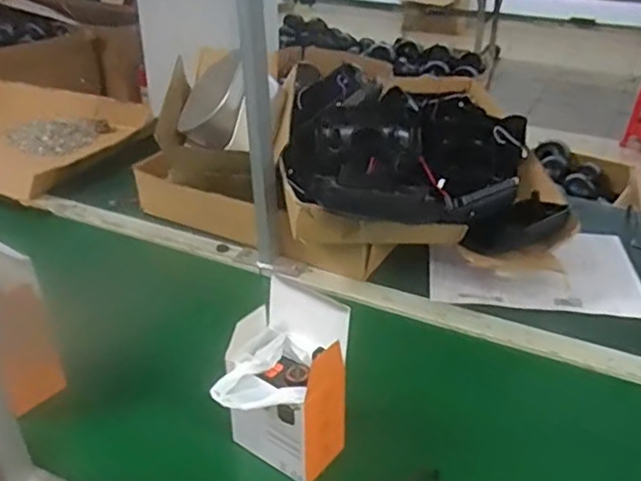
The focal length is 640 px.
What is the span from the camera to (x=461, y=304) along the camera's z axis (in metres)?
0.84

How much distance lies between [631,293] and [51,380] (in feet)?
2.35

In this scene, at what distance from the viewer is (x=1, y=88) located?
1.43 meters

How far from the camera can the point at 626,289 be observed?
85.0 centimetres

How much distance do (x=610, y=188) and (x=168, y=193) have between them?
1.47 meters

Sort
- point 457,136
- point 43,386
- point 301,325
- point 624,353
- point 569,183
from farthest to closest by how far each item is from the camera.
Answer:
point 569,183 → point 457,136 → point 624,353 → point 43,386 → point 301,325

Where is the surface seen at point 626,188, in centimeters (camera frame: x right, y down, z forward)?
(94.0, -16.0, 194.1)

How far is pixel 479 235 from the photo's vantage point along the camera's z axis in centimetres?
79.6

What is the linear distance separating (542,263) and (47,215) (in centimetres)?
75.6

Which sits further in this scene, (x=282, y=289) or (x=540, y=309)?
(x=540, y=309)

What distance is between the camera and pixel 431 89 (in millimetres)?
1187

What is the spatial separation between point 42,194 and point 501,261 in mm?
756

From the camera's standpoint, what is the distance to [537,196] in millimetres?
855

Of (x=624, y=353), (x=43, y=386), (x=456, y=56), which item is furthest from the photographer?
(x=456, y=56)

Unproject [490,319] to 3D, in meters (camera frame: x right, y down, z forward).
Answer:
(0.216, 0.100, 0.808)

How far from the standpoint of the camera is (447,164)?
35.91 inches

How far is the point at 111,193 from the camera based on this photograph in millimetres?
1199

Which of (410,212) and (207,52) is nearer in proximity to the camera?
(410,212)

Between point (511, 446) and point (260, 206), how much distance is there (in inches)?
17.25

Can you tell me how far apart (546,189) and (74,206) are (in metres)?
0.73

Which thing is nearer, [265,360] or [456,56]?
[265,360]

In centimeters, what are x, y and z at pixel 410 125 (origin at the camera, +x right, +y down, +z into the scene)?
(13.3, -17.2, 95.1)

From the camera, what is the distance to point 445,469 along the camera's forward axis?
616 millimetres
